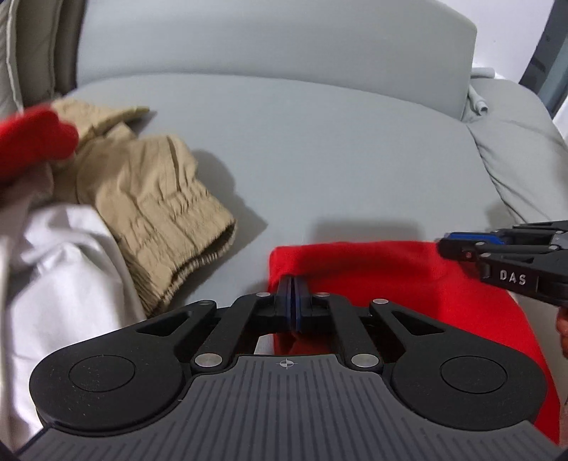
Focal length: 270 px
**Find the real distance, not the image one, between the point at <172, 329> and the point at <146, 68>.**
distance from the point at <172, 329> to the point at <146, 68> is roughly 53.6 cm

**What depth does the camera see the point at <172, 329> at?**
Along the camera's viewing axis, the point at <172, 329> is 8.0 cm out.

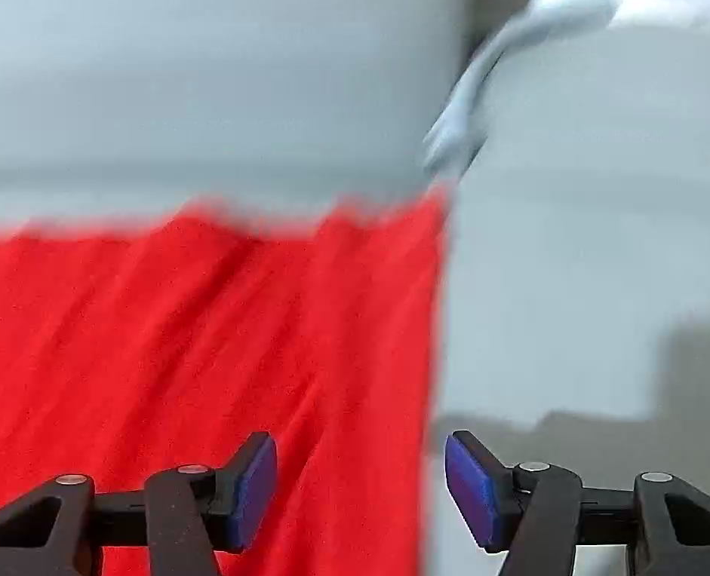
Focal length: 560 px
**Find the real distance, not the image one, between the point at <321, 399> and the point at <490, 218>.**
distance from the point at <321, 399> to the point at <490, 218> is roughly 15.4 cm

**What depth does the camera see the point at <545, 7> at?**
Along the camera's viewing axis, the point at <545, 7> is 46.2 cm out.

